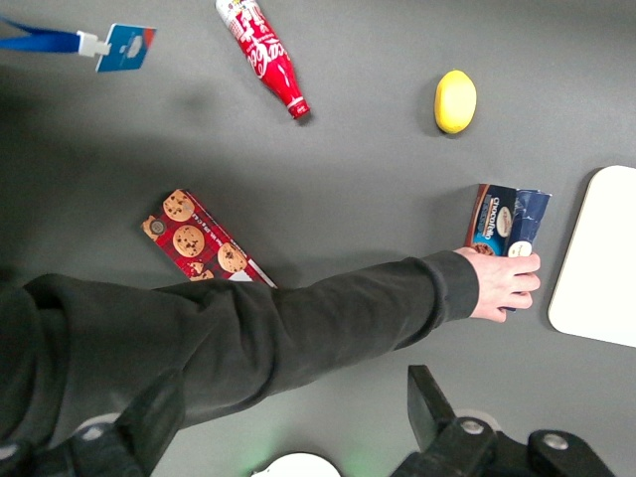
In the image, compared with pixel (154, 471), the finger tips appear higher.
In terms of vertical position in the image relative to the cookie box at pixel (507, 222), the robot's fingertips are further down.
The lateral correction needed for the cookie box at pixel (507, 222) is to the right.
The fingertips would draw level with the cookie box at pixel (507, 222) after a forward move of 31.4 cm.
